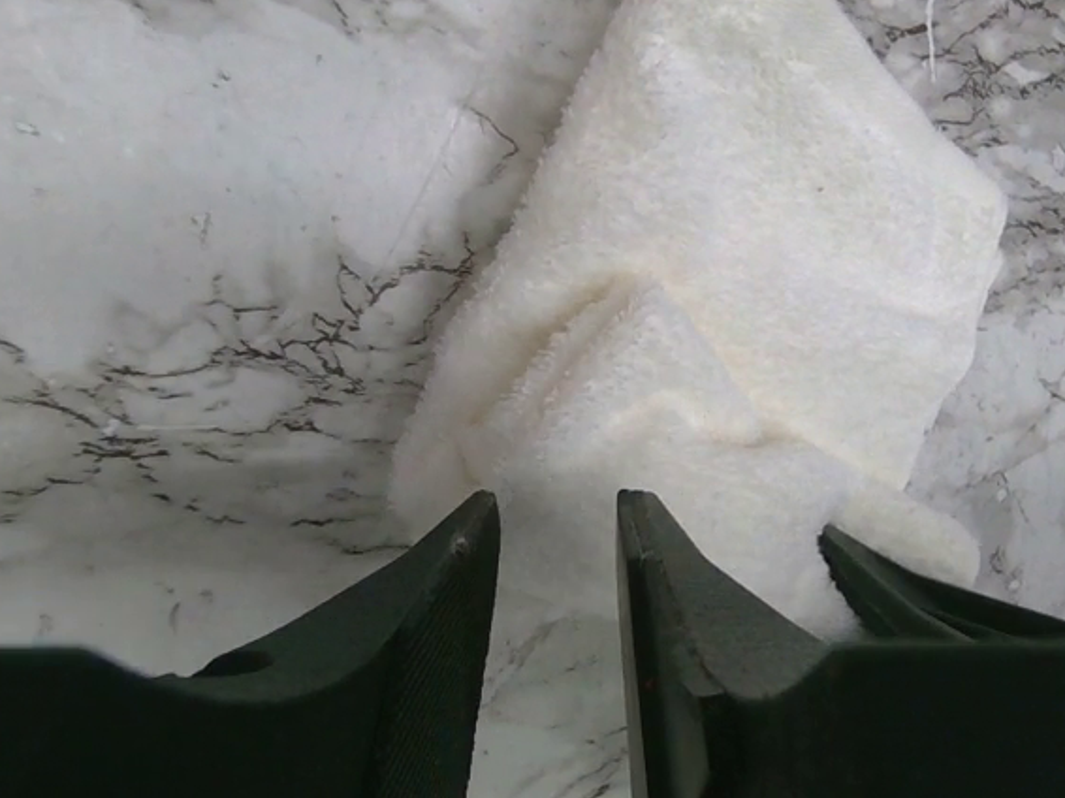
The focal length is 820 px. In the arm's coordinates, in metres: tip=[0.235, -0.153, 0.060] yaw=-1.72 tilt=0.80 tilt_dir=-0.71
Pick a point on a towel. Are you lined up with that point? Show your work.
Towel: at (708, 339)
Where the gripper would land, going straight down: (478, 454)
Gap right in the picture ≈ 0.059 m
Gap up in the picture ≈ 0.023 m
Picture right, in the arm's axes = (cos(yaw), sin(yaw)) = (cos(-1.72), sin(-1.72)) = (-0.149, -0.989)
Picture up, in the arm's axes = (-sin(yaw), cos(yaw)) = (0.989, -0.149)
Move = gap right × picture right + gap up × picture up = 0.059 × (-0.149, -0.989) + 0.023 × (0.989, -0.149) = (0.014, -0.062) m
New position = tip + move = (0.235, -0.153) + (0.014, -0.062) = (0.249, -0.215) m
Distance to move = √(0.014² + (-0.062)²) = 0.064 m
Lined up (within 0.02 m)? 0.064 ≥ 0.02, so no
